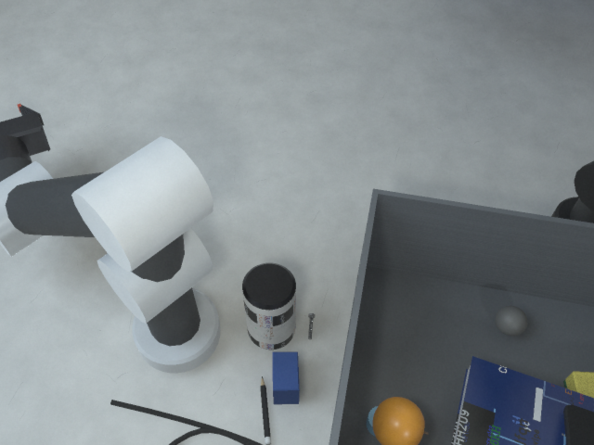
1. How far is the block @ column 286, row 377 from me, looking through this camera in centimeters? Just the number.
71.6
2. Is the point at column 17, row 227 farther from the camera than the point at column 457, row 325, or is it the other way around?
point at column 457, row 325
3. camera to the can @ column 270, row 305 distance pls
[centimeters] Just the number.
69.5
4. Would you say the pencil @ column 264, row 413 or the point at column 347, row 271 is farther from the camera?
point at column 347, row 271
5. The block @ column 286, row 377 and the can @ column 270, row 305: distance in centimeters? Just the number.
9.5
6. depth check: the point at column 485, row 153 vs the point at column 325, row 337, which is farther
point at column 485, row 153
